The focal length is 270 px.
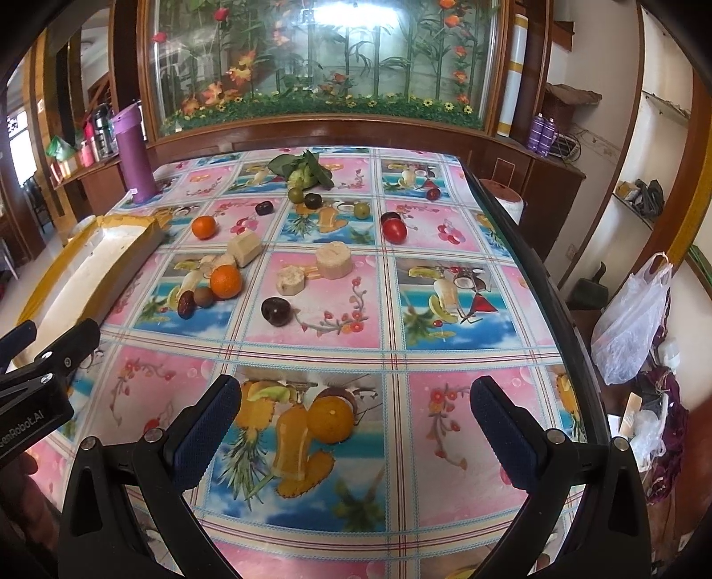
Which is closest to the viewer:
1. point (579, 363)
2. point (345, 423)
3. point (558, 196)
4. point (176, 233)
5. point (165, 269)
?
point (345, 423)

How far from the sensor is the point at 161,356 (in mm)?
209

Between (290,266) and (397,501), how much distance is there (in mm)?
234

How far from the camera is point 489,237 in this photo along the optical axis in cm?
36.3

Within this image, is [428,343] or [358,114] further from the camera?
[358,114]

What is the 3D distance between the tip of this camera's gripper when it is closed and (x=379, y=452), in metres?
0.084

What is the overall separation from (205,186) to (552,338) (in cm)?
62.6

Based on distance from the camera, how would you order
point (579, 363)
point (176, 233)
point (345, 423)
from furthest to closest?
1. point (176, 233)
2. point (579, 363)
3. point (345, 423)

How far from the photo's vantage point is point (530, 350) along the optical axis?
0.229 m

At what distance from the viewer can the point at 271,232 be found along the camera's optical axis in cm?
34.2

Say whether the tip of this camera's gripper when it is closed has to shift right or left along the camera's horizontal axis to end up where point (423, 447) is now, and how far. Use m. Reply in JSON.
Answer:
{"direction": "right", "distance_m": 0.049}

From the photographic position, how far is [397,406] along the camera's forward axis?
195 millimetres

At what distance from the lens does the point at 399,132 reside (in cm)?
109.3

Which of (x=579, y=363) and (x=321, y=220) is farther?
(x=321, y=220)

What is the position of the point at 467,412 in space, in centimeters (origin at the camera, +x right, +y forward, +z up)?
(9.0, 19.0, -9.1)

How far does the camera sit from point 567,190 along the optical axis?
105.6 cm

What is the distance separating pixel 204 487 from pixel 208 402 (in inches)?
4.94

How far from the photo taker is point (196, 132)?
102.6 centimetres

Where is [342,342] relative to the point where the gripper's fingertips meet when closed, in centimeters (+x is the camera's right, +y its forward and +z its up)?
(-1.1, 10.5, -0.2)

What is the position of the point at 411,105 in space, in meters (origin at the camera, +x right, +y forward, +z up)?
(0.275, 1.057, 0.920)

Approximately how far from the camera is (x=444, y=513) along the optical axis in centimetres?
13.4

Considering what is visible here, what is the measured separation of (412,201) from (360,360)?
11.76 inches

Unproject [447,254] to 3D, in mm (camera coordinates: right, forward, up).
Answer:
(118, 326, 54)

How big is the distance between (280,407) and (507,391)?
189 mm

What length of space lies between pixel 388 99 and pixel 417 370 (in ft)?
4.270

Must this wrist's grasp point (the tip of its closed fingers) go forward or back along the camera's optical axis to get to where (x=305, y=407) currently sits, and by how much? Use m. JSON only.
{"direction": "forward", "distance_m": 0.062}

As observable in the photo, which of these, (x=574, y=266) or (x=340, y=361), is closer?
(x=340, y=361)
